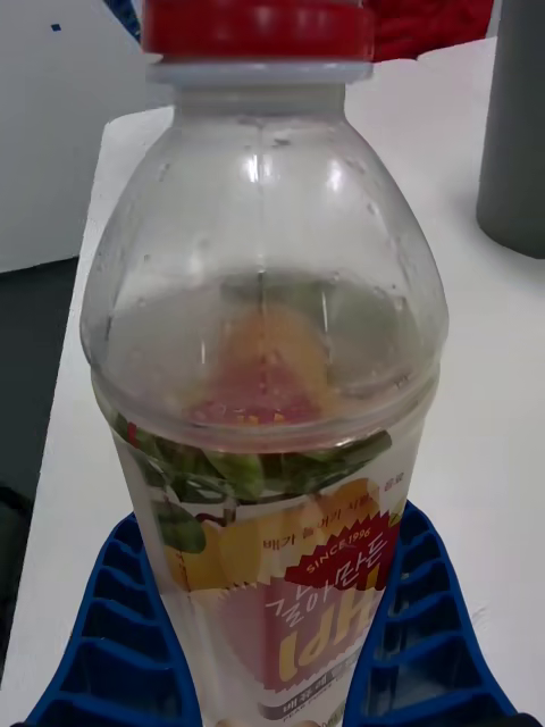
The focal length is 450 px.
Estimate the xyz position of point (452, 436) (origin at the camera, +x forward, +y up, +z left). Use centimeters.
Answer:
(29.6, -4.6, -12.3)

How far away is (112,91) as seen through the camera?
144.7cm

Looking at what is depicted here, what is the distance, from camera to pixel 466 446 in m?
0.290

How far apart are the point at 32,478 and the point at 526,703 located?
1251mm

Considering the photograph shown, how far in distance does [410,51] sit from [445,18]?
0.302 feet

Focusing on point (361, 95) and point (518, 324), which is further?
point (361, 95)

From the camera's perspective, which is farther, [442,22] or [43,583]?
[442,22]

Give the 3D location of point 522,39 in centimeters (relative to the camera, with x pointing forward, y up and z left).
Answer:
(31.7, 23.5, -18.3)

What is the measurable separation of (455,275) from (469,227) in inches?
3.22

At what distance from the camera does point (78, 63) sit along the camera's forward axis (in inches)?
54.54

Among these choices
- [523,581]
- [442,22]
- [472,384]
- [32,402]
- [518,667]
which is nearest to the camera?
[518,667]

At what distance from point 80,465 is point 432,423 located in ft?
0.811

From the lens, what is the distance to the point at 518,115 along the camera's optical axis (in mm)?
347

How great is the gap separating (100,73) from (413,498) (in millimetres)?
1652

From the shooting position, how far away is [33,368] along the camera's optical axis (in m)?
1.470

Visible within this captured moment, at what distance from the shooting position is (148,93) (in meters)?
1.461

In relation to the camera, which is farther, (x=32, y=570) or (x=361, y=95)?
(x=361, y=95)

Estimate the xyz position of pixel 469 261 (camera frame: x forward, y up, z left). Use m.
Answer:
(0.418, 0.099, -0.190)

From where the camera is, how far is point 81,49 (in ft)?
4.472

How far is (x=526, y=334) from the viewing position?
35.1 centimetres

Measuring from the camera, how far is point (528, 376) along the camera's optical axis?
32.3 centimetres

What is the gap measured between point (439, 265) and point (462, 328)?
0.088m

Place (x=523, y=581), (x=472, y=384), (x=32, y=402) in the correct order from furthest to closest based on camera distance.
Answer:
1. (x=32, y=402)
2. (x=472, y=384)
3. (x=523, y=581)
